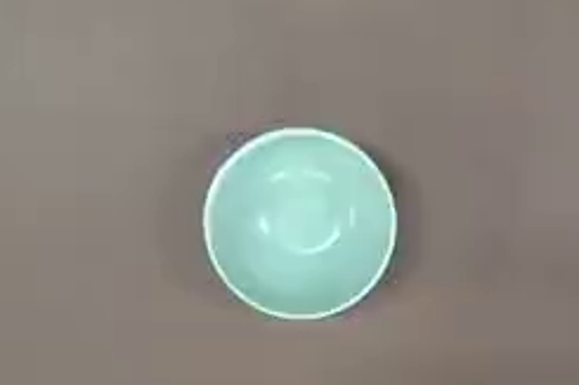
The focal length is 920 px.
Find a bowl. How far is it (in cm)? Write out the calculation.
Location: (298, 225)
Edge pixels: (202, 224), (398, 224)
Apparent span = 398 - 202 = 196 px
Actual span ≈ 12.7 cm
Distance from the camera = focal length · actual span / apparent span = 920 · 12.7 / 196 = 59.6 cm
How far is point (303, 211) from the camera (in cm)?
62.0
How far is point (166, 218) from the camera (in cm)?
63.3
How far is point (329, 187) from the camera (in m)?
0.612
